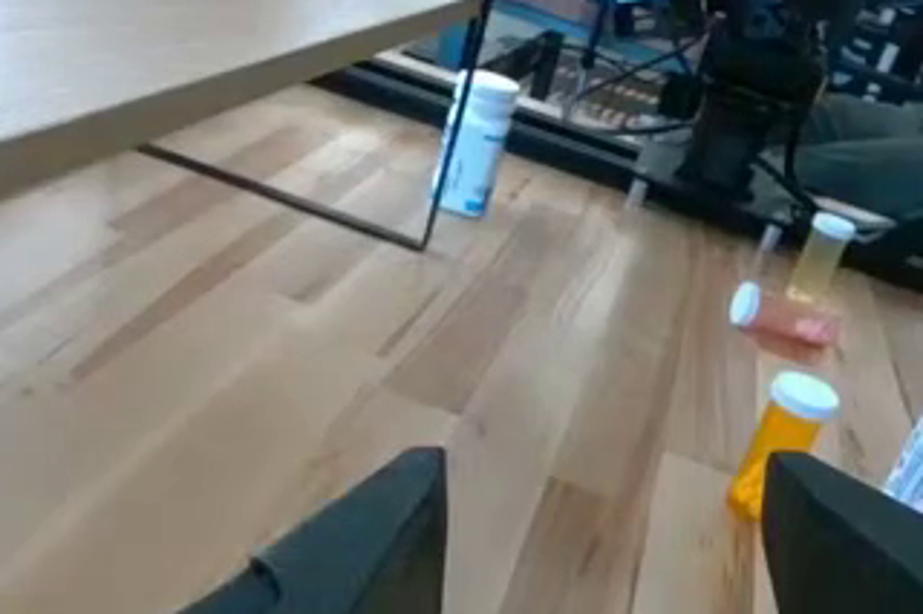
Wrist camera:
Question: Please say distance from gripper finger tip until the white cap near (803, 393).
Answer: 28.0 centimetres from the fingertips.

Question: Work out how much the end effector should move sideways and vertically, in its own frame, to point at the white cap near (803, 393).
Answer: The gripper should go 9.5 centimetres right and 9.4 centimetres down.

